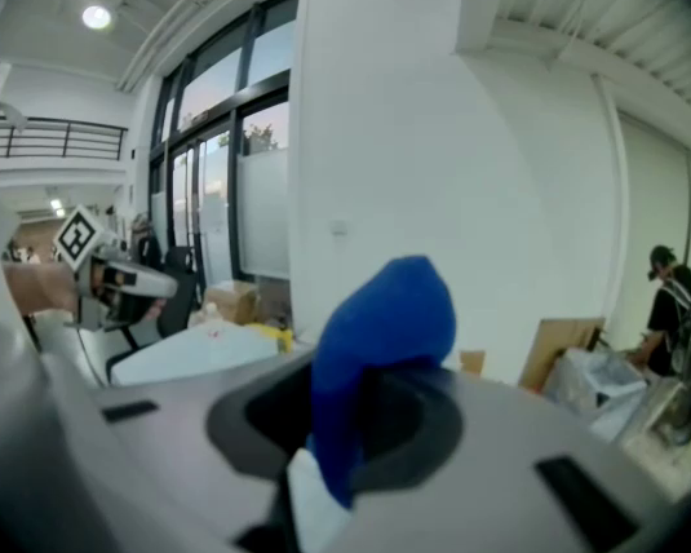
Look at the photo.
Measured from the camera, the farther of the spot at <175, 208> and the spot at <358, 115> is the spot at <175, 208>.
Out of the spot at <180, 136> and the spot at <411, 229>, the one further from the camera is the spot at <180, 136>.
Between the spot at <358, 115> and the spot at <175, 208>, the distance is 9.9 ft.
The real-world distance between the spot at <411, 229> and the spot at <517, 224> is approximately 2.0 ft.
